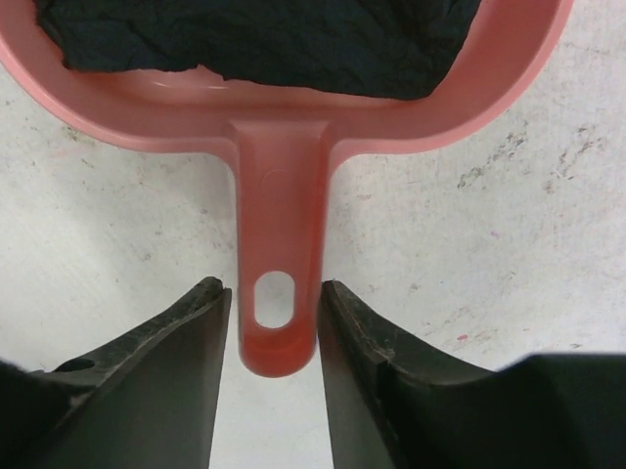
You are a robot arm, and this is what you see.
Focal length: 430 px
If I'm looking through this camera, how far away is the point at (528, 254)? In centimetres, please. 20.0
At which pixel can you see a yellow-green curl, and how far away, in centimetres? yellow-green curl not visible
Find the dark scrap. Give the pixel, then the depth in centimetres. (259, 39), 11.7 centimetres
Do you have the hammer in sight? no
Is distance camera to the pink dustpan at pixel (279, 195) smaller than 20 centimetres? yes
